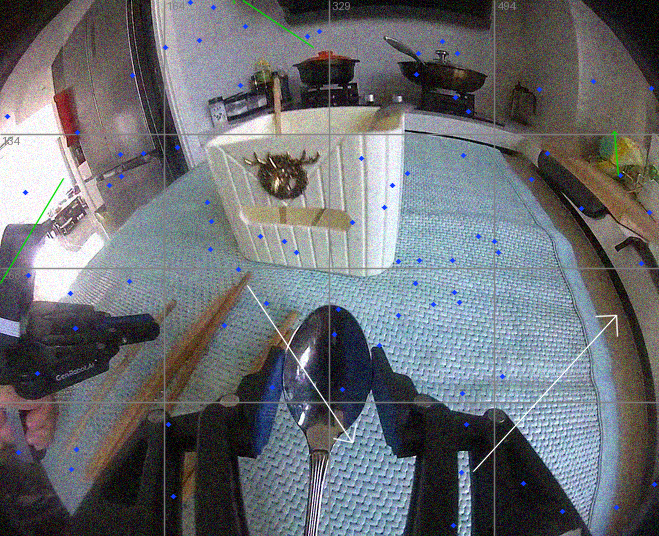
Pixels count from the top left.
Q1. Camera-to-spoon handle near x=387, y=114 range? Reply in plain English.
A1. It's about 194 mm away.

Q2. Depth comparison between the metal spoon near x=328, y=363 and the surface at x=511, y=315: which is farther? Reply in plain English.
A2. The more distant is the surface at x=511, y=315.

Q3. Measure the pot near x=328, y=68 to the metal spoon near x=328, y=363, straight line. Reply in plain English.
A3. Estimated: 942 mm.

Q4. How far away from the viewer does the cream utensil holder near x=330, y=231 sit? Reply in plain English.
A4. Estimated at 193 mm.

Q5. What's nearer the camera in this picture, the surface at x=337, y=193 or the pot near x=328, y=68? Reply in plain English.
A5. The surface at x=337, y=193 is nearer the lens.

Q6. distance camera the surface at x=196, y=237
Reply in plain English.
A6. It's 305 mm away.

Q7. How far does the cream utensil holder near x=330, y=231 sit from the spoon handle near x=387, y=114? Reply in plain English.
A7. Looks like 132 mm.

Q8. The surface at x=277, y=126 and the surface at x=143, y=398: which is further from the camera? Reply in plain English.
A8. It would be the surface at x=277, y=126.

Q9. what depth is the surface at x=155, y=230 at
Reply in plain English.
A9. Close to 344 mm.

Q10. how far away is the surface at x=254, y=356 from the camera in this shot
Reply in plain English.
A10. Depth: 181 mm.

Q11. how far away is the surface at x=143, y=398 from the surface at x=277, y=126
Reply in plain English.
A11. It's about 296 mm.

